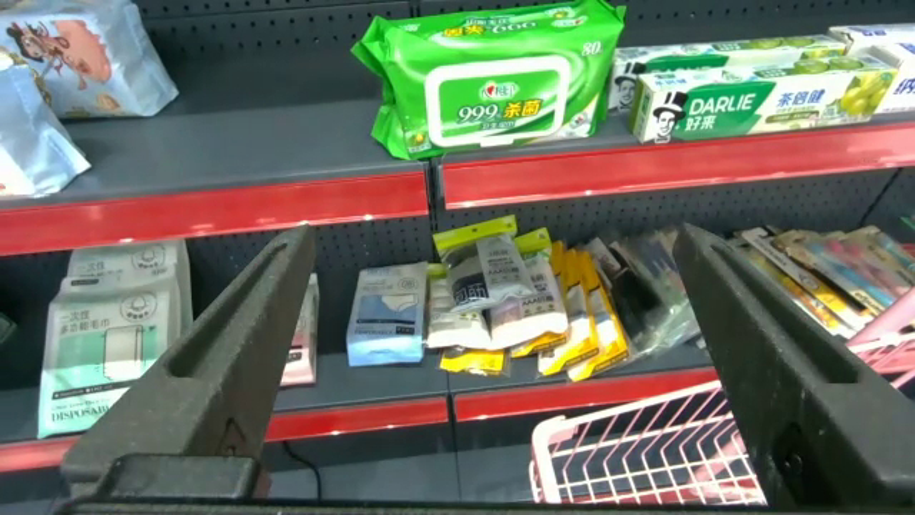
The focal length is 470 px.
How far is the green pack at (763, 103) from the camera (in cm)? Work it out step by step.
Real size: about 5.8 cm
Endpoints: (760, 66), (766, 131)
Apparent size = sqrt((766 - 760)^2 + (131 - 66)^2) = 65 px
Distance = focal length * real size / apparent size = 470 * 5.8 / 65 = 41.9 cm
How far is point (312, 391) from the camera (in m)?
0.732
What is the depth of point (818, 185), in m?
0.881
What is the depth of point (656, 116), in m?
0.411
